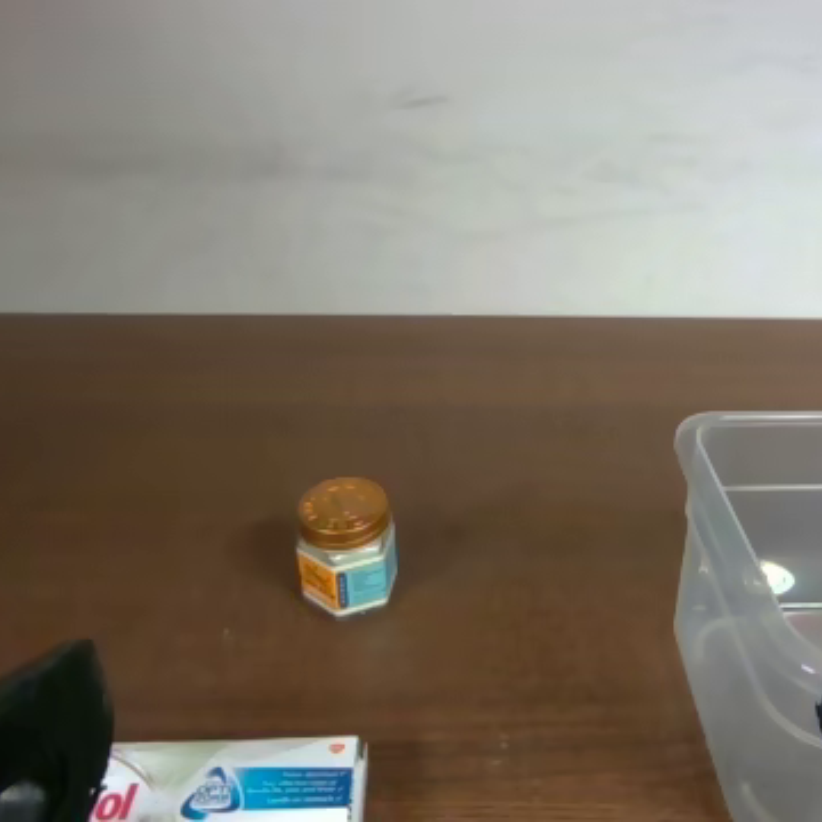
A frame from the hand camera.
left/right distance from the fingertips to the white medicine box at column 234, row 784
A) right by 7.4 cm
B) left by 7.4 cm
B
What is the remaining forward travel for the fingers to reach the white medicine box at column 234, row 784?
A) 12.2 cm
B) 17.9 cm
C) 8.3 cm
C
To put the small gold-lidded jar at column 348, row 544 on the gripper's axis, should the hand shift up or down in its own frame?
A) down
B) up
A
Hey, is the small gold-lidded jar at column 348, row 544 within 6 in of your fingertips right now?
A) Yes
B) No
B
